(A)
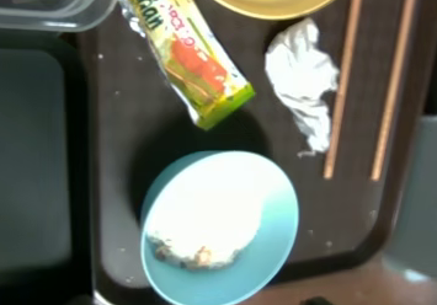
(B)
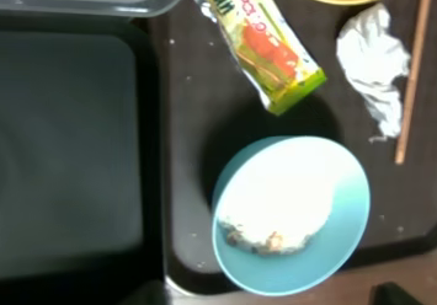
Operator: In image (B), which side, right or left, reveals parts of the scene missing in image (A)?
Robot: Left.
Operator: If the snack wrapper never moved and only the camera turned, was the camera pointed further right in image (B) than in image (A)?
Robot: No.
